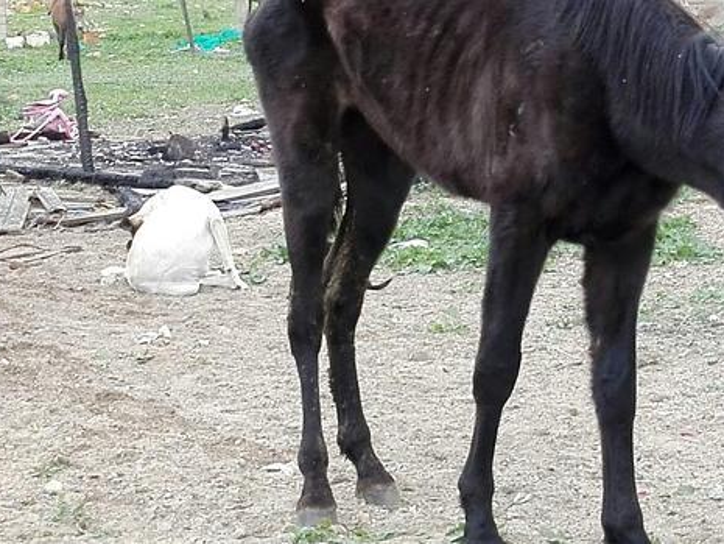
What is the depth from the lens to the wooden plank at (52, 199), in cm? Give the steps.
Edges: (40, 187), (59, 212)
Real size across the view ≈ 26.3 cm
Size in the image = √((59 - 40)² + (212 - 187)²) = 31 px
Focal length ≈ 1480 px
Depth = focal length × real size / size in the image = 1480 × 26.3 / 31 = 1255.6 cm
